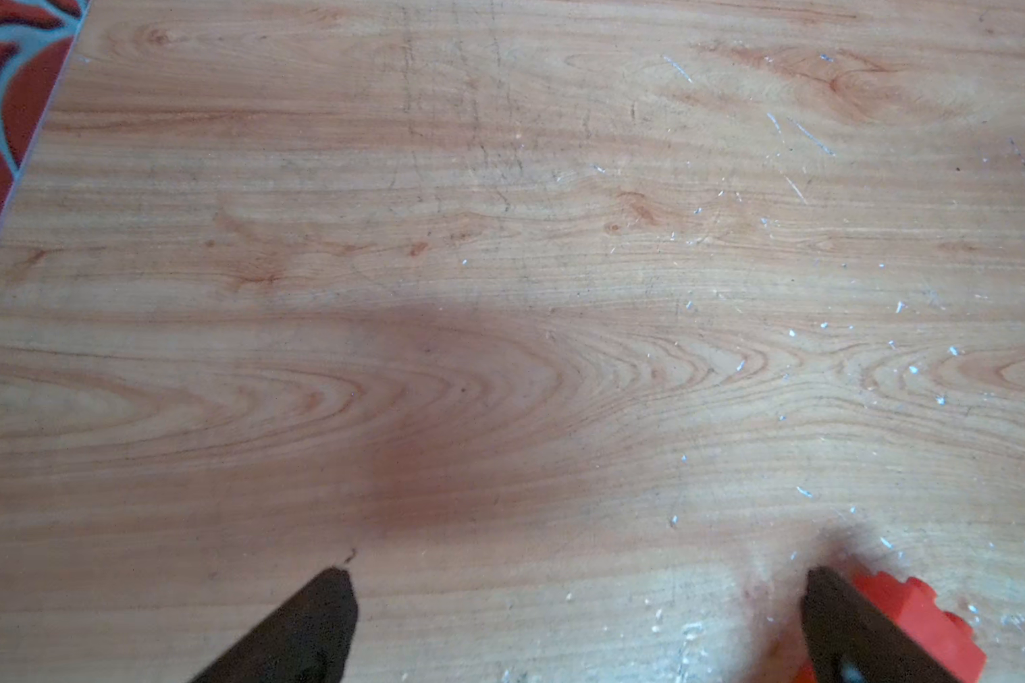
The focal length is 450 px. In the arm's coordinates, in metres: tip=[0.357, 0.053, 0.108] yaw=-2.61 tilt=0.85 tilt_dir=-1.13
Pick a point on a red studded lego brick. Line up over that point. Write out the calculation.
Red studded lego brick: at (930, 615)
Spot straight below the gripper: (551, 560)
Offset right in the image: about 0.133 m
Offset up in the image: about -0.017 m
Image right, in the arm's axes = (cos(yaw), sin(yaw)) = (cos(-2.61), sin(-2.61)) = (-0.862, -0.507)
Image up, in the arm's axes = (-sin(yaw), cos(yaw)) = (0.507, -0.862)
Move = offset right * image right + offset up * image up = 0.133 * (-0.862, -0.507) + (-0.017) * (0.507, -0.862) = (-0.123, -0.053) m
New position = tip + move = (0.357, 0.053) + (-0.123, -0.053) = (0.234, 0.000) m
Distance to move = sqrt((-0.123)^2 + (-0.053)^2) = 0.134 m
Lined up to begin with (within 0.02 m)? 0.134 >= 0.02, so no
